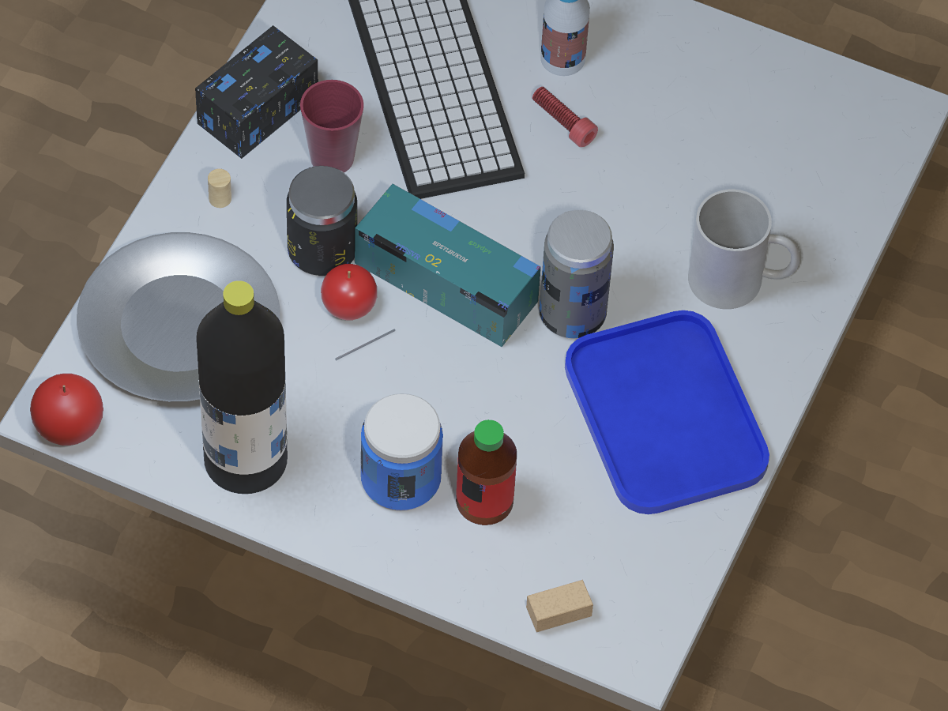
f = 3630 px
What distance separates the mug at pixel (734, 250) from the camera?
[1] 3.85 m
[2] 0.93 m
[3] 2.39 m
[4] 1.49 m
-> 1
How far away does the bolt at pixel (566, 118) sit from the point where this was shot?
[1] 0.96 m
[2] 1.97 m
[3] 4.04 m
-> 3
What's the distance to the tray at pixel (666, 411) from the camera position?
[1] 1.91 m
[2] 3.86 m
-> 2
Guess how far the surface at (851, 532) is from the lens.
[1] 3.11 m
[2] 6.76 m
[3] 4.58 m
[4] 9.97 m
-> 3
